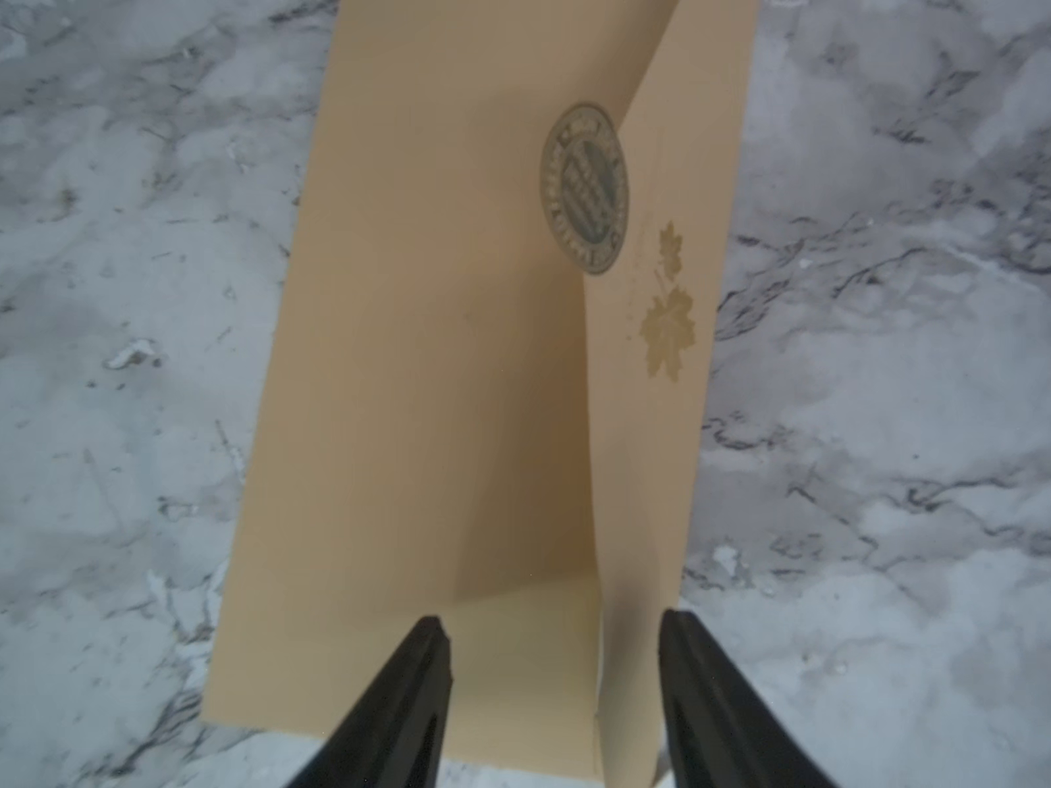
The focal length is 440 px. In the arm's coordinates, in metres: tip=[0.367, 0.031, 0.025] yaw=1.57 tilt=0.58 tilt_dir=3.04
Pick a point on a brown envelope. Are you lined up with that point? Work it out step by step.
Brown envelope: at (430, 384)
Spot straight below the gripper: (547, 644)
Error right in the picture ~ -0.026 m
Error up in the picture ~ 0.052 m
Picture right, in the arm's axes = (cos(yaw), sin(yaw)) = (cos(1.57), sin(1.57)) = (0.001, 1.000)
Picture up, in the arm's axes = (-sin(yaw), cos(yaw)) = (-1.000, 0.001)
Move = error right * picture right + error up * picture up = -0.026 * (0.001, 1.000) + 0.052 * (-1.000, 0.001) = (-0.052, -0.026) m
Goal = tip + move = (0.367, 0.031) + (-0.052, -0.026) = (0.315, 0.005) m
Distance to move = sqrt((-0.052)**2 + (-0.026)**2) = 0.058 m
Lined up (within 0.02 m)? 0.058 >= 0.02, so no
